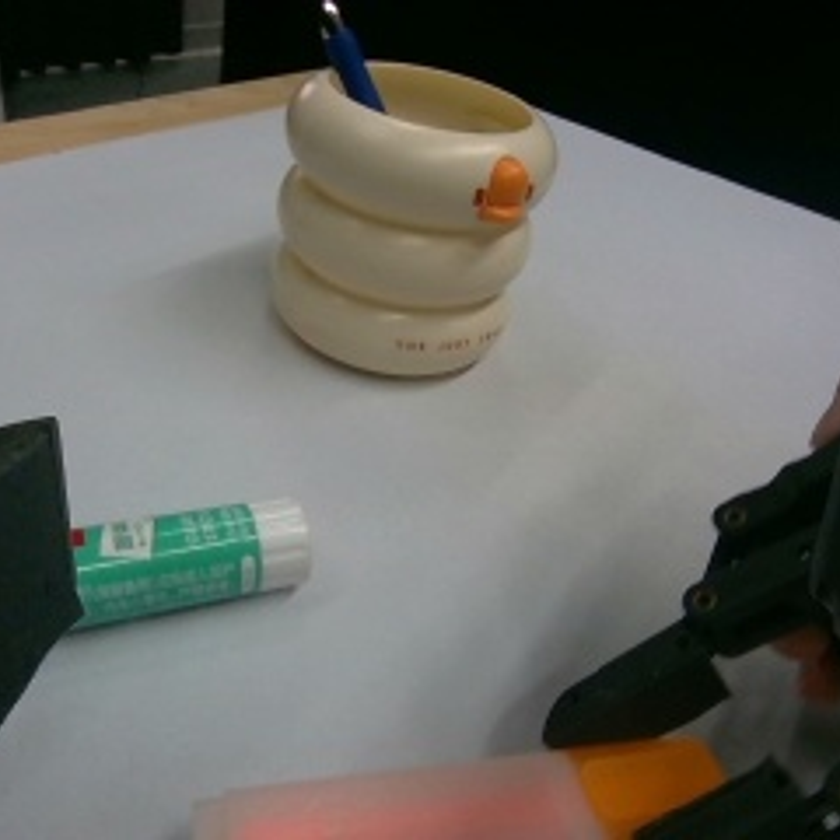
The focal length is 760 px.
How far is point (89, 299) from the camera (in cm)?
31.6
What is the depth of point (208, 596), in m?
0.201
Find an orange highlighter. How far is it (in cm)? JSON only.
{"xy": [589, 792], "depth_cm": 15.8}
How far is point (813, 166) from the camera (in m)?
0.942
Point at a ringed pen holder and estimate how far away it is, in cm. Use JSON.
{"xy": [418, 180], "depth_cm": 25.2}
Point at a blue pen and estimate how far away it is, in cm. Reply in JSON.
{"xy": [341, 47], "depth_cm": 27.8}
